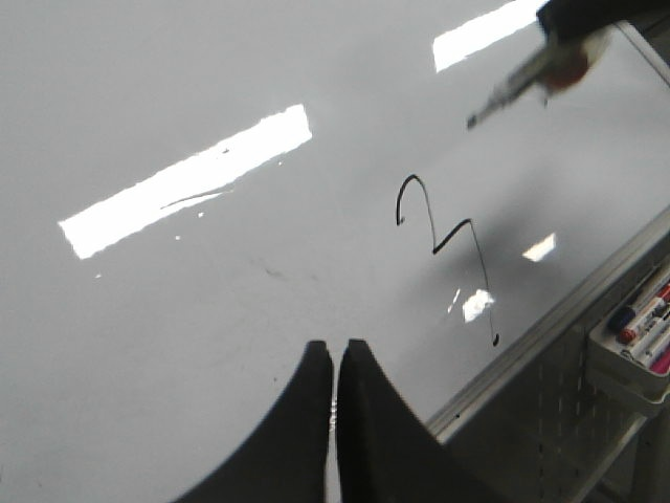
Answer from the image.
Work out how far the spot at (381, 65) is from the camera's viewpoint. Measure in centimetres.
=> 45.4 centimetres.
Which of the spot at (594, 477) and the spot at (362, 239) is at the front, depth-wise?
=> The spot at (362, 239).
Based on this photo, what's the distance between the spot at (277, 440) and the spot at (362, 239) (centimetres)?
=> 31.9 centimetres.
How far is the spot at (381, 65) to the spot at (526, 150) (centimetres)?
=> 15.0 centimetres.
